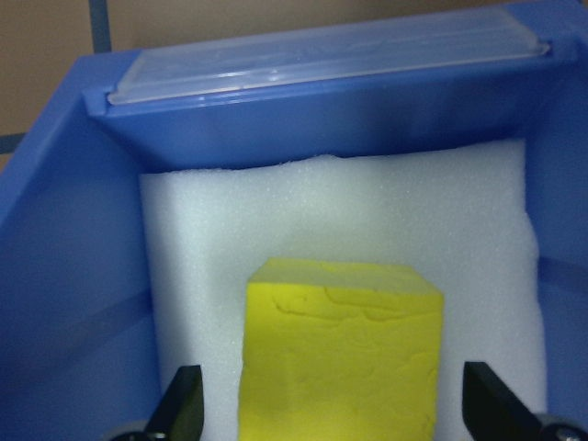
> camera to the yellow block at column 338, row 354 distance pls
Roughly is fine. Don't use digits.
Thirteen centimetres
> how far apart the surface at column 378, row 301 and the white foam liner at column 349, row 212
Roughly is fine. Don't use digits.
Seven centimetres
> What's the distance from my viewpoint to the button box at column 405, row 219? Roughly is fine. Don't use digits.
Not visible
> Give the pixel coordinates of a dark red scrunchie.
No dark red scrunchie visible
